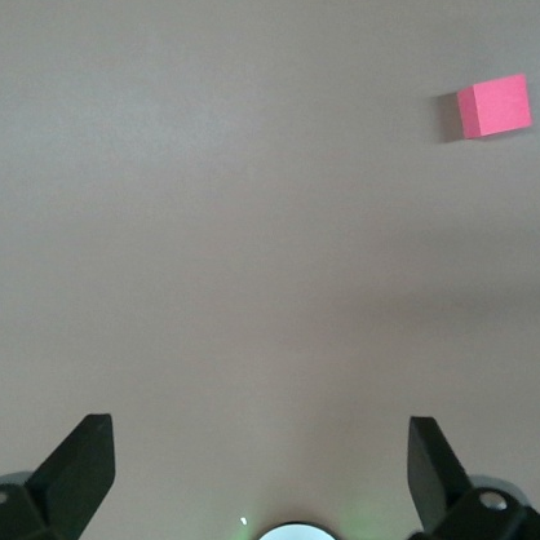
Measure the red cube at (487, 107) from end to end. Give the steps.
True size ≈ 7.3 cm
Edges: (462, 113), (527, 99)
Apparent size = √((527 − 462)² + (113 − 99)²) = 66 px
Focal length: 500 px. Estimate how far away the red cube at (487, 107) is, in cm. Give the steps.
Distance from the camera = focal length × true size / apparent size = 500 × 7.3 / 66 = 55.3 cm
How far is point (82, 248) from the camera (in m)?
0.675
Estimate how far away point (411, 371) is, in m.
0.694
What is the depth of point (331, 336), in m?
0.688
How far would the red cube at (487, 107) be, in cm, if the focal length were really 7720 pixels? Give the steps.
Distance from the camera = focal length × true size / apparent size = 7720 × 7.3 / 66 = 853.9 cm
